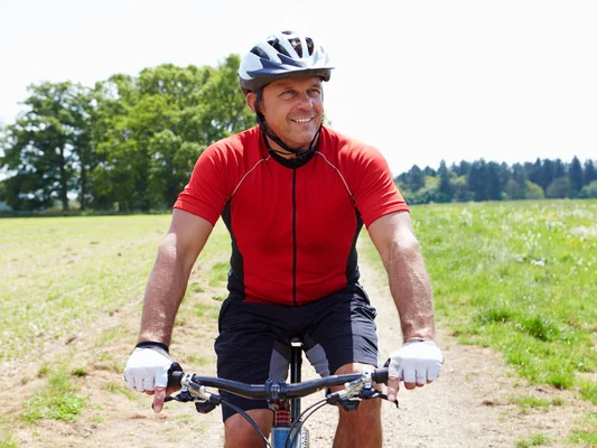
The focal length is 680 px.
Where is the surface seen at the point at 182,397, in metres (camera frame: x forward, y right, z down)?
(2.80, -0.48, 0.71)

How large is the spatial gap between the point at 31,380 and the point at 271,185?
15.1ft

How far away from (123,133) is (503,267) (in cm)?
6878

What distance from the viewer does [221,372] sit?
3461mm

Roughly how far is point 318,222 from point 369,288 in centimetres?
1001

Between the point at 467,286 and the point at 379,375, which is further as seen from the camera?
the point at 467,286

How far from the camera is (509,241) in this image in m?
17.5

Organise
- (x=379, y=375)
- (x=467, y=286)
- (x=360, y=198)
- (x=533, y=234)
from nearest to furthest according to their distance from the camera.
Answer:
(x=379, y=375) < (x=360, y=198) < (x=467, y=286) < (x=533, y=234)

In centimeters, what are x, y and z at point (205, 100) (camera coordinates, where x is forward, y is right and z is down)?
(7167, -982, -1308)

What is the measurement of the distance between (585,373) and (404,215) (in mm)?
4780

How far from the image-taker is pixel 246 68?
3828 millimetres

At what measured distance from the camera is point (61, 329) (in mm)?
10429

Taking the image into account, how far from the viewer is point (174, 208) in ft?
12.2

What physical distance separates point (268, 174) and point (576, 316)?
7.12 metres

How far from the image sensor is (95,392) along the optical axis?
673 centimetres

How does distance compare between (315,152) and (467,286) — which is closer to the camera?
(315,152)

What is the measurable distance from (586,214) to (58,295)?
69.0ft

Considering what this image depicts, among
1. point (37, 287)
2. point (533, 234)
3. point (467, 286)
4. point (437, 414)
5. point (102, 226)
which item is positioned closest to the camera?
point (437, 414)

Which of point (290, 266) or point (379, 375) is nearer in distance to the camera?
point (379, 375)

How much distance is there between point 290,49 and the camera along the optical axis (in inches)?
148

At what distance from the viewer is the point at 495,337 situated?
351 inches

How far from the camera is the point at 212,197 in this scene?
147 inches

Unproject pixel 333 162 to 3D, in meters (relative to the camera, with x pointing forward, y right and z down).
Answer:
(3.84, 0.20, -0.34)
